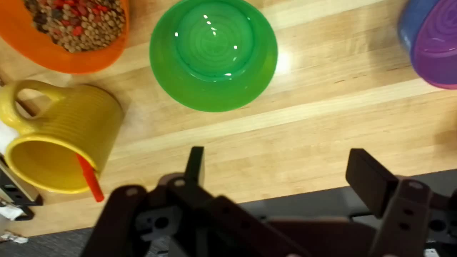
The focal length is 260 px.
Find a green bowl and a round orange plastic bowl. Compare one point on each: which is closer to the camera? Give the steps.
Green bowl: pixel (213, 51), depth ~ 29.1 cm
Round orange plastic bowl: pixel (32, 43), depth ~ 25.1 cm
Compare the depths: 25.1 < 29.1
Closer to the camera: round orange plastic bowl
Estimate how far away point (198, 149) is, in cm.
14.6
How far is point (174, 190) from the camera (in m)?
0.108
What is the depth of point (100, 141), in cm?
28.7
